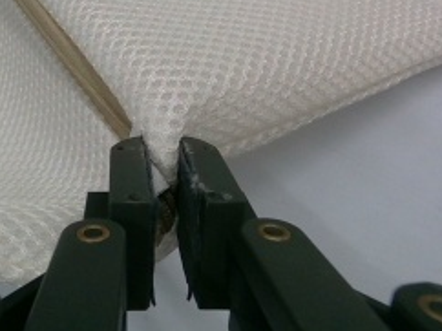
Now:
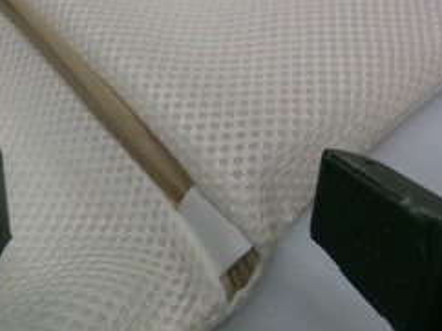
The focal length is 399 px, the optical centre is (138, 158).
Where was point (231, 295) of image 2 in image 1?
moved
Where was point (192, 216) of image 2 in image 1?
moved
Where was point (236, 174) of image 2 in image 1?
moved
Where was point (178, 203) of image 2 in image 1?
moved
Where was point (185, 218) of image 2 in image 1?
moved
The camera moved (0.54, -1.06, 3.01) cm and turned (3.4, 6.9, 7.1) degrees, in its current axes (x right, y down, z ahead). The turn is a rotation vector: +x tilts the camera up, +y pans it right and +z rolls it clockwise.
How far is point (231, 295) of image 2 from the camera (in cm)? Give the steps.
Same point in image 1: it moved, so can't triangulate
Depth by eye ~ 10.7 cm
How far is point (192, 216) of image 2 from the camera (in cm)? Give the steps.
Same point in image 1: it moved, so can't triangulate
Depth by eye ~ 11.7 cm
